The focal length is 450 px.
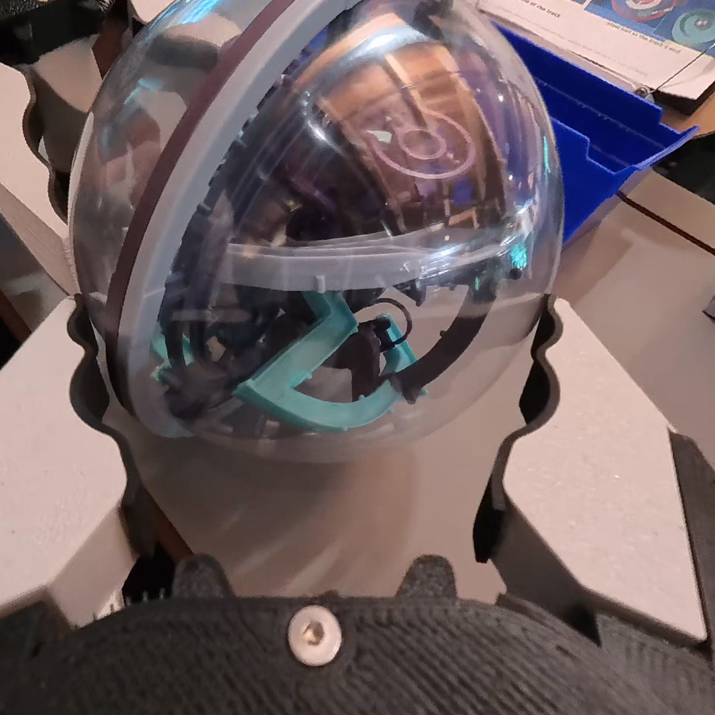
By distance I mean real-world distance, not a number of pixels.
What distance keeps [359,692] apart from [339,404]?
73mm

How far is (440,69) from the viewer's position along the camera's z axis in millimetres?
104

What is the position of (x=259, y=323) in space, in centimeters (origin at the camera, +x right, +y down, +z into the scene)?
(-2.4, -0.8, 10.4)

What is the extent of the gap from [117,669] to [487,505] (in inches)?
2.20

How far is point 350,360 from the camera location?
0.372 feet

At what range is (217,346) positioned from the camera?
10.5cm

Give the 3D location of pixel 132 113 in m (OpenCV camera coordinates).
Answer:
(-0.054, -0.058, 0.098)

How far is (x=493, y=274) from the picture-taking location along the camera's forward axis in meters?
0.116

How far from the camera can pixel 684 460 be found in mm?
82

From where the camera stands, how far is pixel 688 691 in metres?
0.056

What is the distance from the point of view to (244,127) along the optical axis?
0.088 metres

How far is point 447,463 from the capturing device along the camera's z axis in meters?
0.228

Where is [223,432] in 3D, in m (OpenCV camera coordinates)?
(-0.037, 0.020, 0.121)

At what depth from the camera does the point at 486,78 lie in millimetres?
110

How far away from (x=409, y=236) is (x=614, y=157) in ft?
1.498

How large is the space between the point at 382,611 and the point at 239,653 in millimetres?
16
